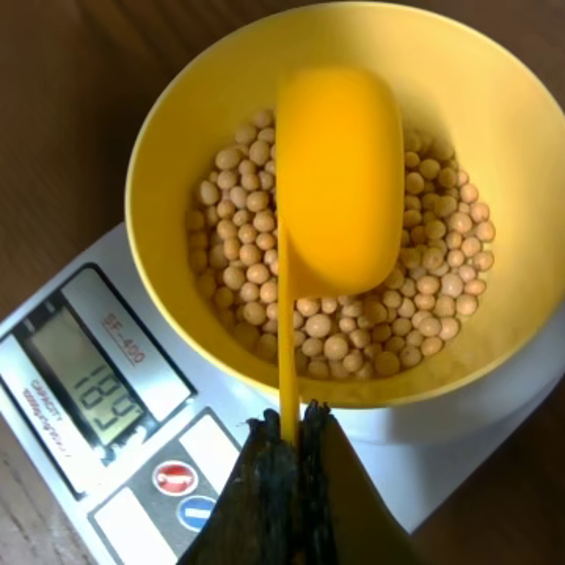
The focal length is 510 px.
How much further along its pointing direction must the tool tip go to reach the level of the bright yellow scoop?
~50 mm
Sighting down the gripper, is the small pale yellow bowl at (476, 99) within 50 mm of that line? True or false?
false
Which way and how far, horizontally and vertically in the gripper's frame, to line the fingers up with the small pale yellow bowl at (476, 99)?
right 59 mm and up 57 mm
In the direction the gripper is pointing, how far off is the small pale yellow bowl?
~91 mm
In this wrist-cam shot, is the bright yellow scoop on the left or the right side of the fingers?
right
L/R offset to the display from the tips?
left 61 mm
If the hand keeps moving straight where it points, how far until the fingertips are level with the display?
~73 mm
